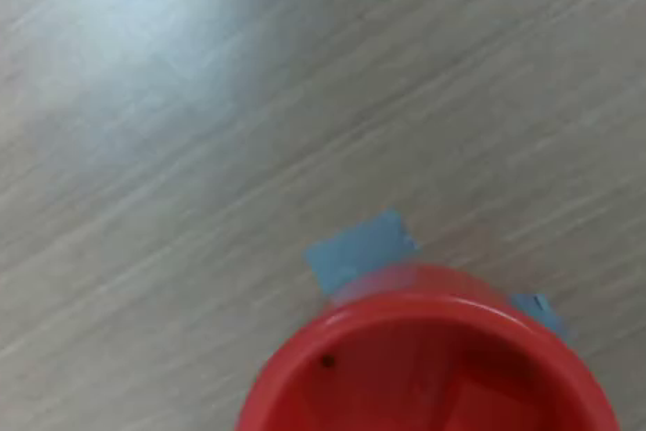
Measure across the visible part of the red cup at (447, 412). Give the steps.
Physical span ~ 8.8 cm
Edges: (241, 412), (612, 412)
Span in the image = 612 - 241 = 371 px
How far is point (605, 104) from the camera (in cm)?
25.9
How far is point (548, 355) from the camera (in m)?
0.20
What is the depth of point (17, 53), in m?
0.27
